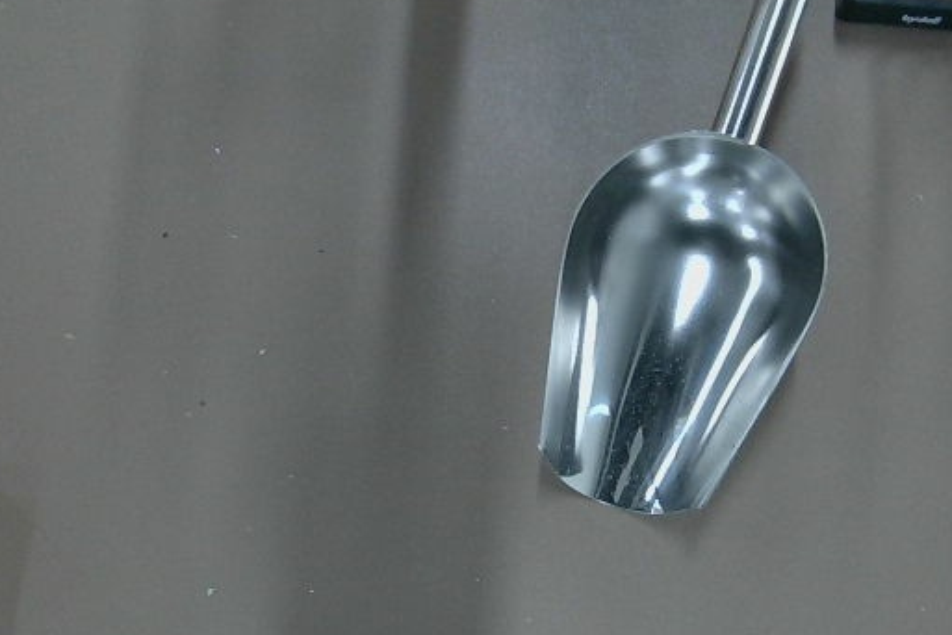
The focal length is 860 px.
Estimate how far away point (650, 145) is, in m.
0.320
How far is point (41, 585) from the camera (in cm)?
36.6
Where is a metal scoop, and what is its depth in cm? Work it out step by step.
Location: (680, 357)
Opposite edges: (585, 199), (824, 259)
Span in the image = sqrt((824 - 585)^2 + (259 - 199)^2) = 246 px
Real span ≈ 9.1 cm
Depth = focal length * real span / span in the image = 860 * 9.1 / 246 = 31.8 cm
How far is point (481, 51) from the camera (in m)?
0.376
